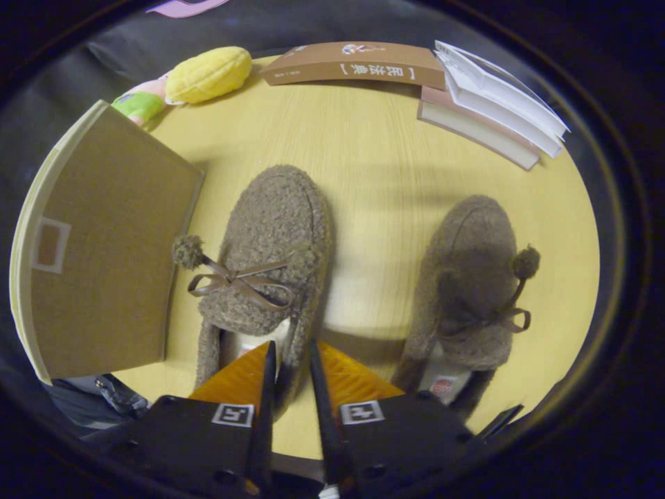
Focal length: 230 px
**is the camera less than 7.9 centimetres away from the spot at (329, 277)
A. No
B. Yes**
A

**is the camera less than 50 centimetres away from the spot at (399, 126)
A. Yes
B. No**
A

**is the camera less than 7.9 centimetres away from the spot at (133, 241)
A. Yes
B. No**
B

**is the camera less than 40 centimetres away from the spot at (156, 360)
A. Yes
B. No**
A

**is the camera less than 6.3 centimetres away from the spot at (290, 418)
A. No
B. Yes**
A

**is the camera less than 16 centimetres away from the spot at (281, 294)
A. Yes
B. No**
A

